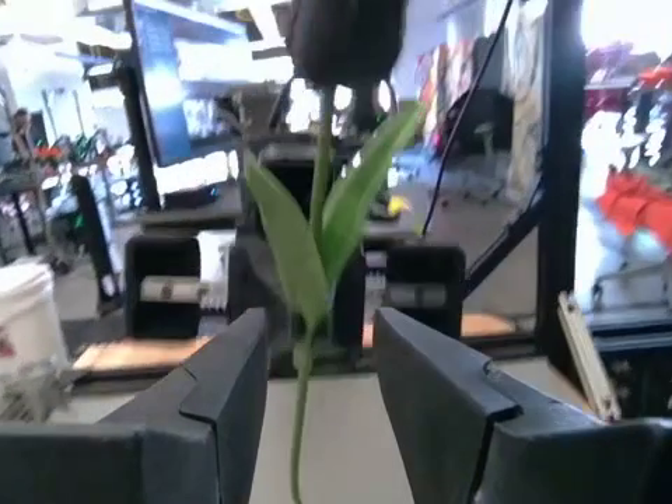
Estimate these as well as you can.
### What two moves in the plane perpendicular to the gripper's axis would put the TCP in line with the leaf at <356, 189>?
It's 0.016 m to the right and 0.022 m up.

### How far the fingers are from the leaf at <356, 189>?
Distance is 0.071 m.

